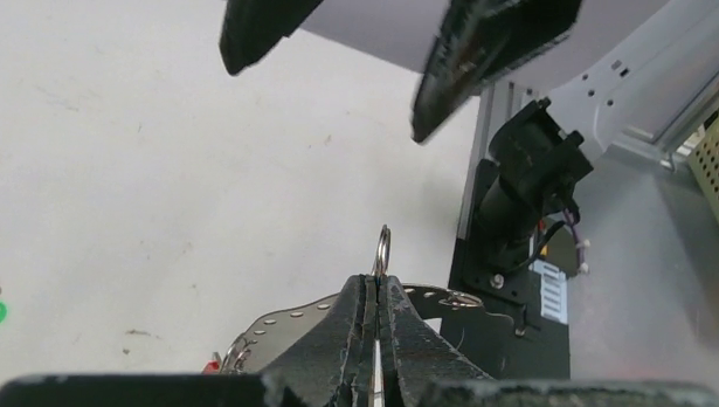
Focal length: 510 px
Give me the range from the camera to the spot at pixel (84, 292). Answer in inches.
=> about 15.7 in
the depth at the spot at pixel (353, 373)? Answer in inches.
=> about 3.1 in
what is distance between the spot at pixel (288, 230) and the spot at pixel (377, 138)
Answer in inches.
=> about 7.0 in
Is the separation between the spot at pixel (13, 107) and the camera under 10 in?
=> no
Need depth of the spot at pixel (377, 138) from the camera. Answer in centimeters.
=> about 59.8 cm
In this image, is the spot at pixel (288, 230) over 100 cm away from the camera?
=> no
